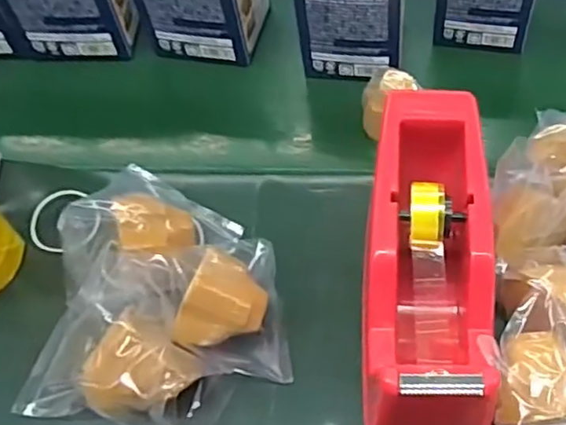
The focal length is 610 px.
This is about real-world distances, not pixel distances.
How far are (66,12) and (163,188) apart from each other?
0.16m

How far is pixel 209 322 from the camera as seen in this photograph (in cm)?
36.0

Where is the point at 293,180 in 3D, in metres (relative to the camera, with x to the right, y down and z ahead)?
(0.012, -0.024, 0.460)

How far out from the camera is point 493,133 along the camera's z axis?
503mm

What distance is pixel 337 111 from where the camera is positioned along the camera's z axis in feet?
1.74

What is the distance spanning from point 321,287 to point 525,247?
139 millimetres

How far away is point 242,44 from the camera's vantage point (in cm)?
51.3

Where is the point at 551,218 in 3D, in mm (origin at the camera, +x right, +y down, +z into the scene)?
(168, 4, 354)

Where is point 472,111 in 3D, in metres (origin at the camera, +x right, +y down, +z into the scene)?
(0.116, -0.062, 0.357)

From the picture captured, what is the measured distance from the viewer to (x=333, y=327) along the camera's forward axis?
0.40m

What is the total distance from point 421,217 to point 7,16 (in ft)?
1.20

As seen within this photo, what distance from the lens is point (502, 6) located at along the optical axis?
47.3 centimetres

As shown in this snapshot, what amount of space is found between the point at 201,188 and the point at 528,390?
0.26m

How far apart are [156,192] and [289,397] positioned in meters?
0.17

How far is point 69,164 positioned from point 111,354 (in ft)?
0.60

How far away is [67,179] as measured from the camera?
47.3 cm

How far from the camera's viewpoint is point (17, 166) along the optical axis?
0.47 m

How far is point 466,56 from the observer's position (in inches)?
20.56
